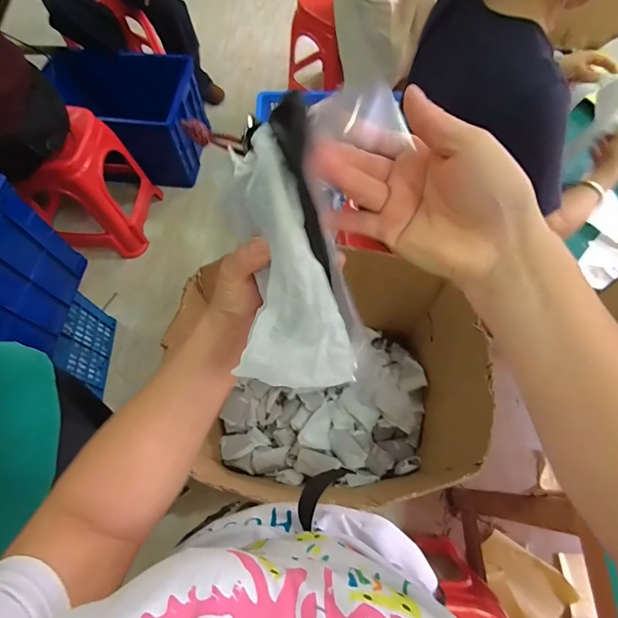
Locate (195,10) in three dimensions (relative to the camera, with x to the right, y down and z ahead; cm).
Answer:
(-66.6, -175.5, 216.7)

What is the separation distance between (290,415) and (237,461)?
0.715 ft

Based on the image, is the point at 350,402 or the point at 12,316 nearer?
the point at 12,316

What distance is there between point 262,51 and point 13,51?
1.469m

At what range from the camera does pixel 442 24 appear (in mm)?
640

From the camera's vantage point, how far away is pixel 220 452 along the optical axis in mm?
1215

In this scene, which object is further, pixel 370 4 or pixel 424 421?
pixel 370 4

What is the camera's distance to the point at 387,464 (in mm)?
1153

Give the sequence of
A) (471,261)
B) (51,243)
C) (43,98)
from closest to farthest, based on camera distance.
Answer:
(471,261), (51,243), (43,98)

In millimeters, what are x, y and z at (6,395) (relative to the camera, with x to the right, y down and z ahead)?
(-377, 108, 457)

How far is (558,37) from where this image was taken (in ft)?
3.295

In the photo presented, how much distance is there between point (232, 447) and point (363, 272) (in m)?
0.729

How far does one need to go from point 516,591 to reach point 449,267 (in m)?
1.340

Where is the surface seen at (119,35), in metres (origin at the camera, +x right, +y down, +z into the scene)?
(-0.832, -1.202, 1.624)

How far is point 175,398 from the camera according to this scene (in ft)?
1.015

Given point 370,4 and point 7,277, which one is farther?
point 370,4

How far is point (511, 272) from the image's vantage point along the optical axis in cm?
20.8

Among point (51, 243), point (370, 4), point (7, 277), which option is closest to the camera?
point (7, 277)

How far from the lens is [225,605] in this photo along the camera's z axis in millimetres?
196

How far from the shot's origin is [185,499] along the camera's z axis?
0.628 metres

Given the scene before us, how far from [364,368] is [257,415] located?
39.0 centimetres

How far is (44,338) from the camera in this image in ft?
3.348

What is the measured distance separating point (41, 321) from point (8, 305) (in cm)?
13.1
